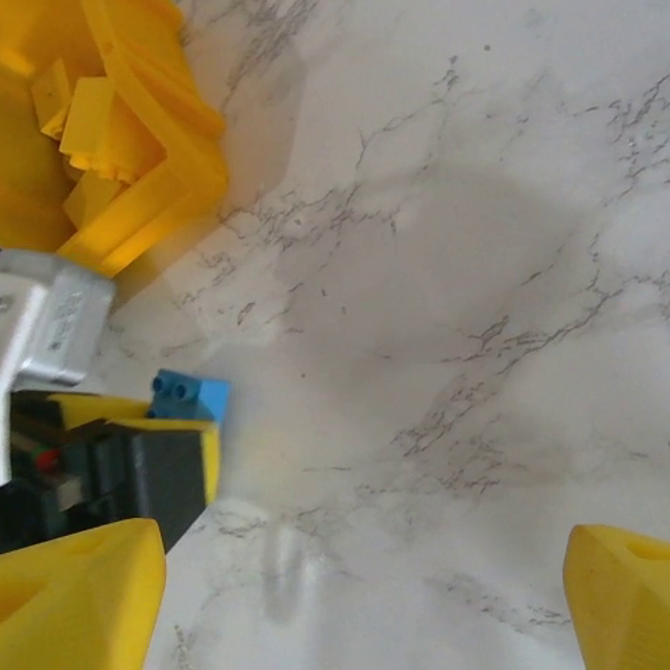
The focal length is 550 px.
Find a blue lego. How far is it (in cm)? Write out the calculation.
Location: (183, 397)
Opposite edges: (153, 393), (226, 405)
Span in the image = sqrt((226 - 153)^2 + (405 - 393)^2) = 74 px
True span: about 3.6 cm
Distance from the camera = focal length * true span / span in the image = 550 * 3.6 / 74 = 26.8 cm
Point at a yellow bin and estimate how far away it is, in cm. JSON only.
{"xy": [9, 52], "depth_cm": 34.0}
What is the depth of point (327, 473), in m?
0.25
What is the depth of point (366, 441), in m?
0.24
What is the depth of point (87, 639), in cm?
7.0
